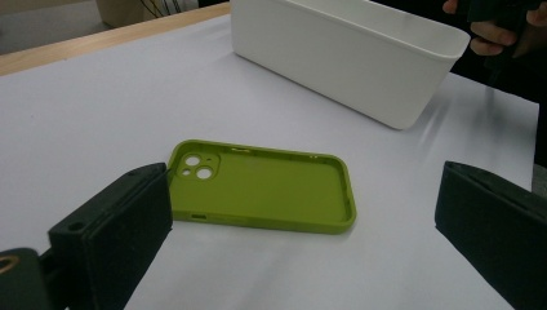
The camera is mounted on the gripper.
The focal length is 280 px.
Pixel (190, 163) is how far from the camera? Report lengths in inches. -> 9.7 in
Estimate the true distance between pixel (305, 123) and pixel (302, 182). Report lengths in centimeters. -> 8.6 cm
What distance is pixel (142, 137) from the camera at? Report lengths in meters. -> 0.263 m
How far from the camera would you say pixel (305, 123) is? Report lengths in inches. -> 12.1 in
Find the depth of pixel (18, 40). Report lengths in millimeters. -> 1504 mm
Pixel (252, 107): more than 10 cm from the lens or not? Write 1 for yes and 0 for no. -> 1
